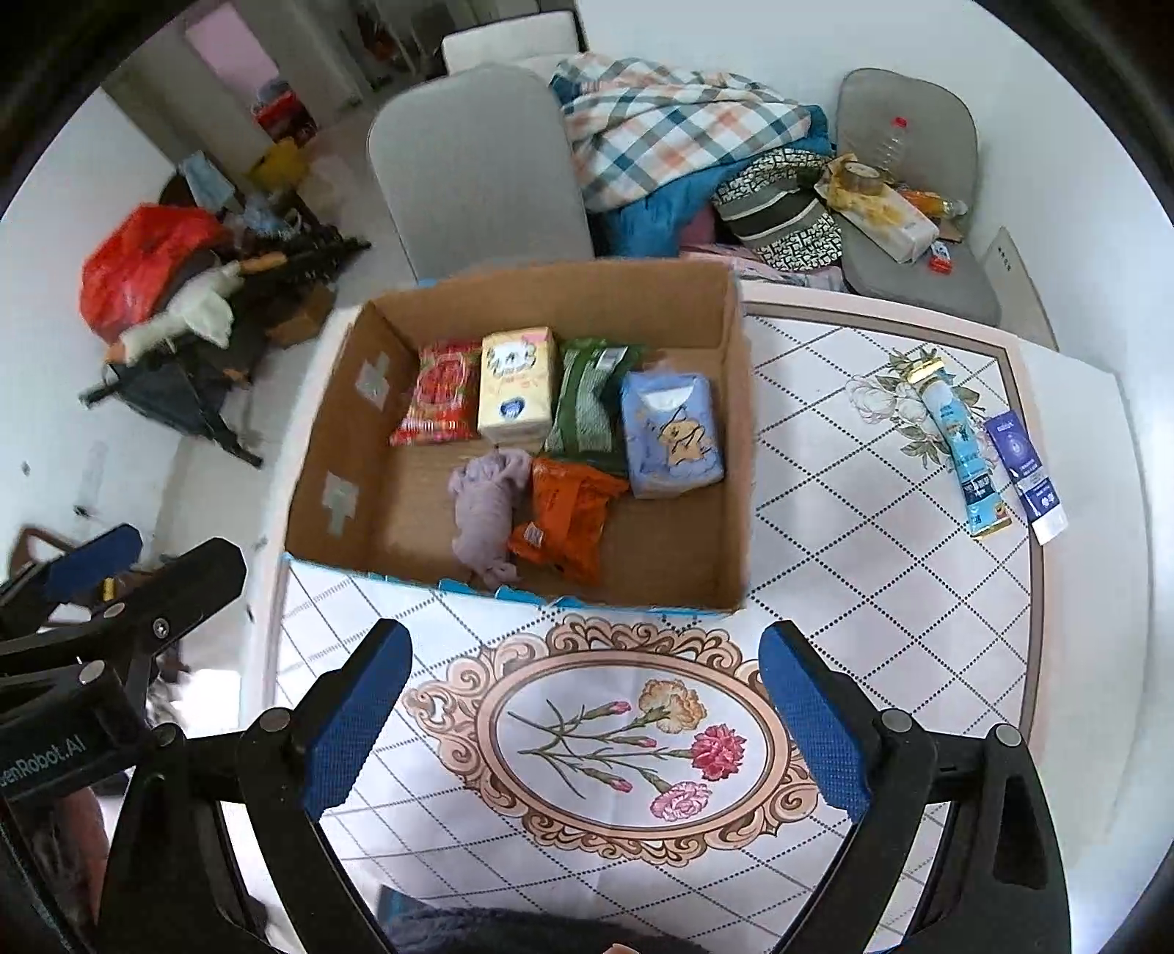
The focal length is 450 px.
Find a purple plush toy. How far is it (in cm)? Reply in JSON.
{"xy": [486, 488], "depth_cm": 35.4}
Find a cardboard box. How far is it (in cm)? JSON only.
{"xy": [373, 508], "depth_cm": 40.7}
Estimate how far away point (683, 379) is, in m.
0.35
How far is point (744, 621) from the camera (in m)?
0.33
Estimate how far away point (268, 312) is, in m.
1.46
